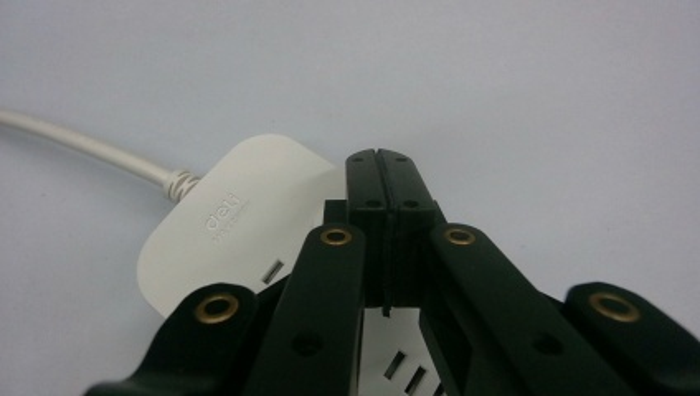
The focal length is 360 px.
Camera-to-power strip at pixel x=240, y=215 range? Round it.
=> 5 in
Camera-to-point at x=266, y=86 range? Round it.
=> 7 in
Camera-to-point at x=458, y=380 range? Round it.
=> 3 in
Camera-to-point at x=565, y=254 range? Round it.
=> 5 in
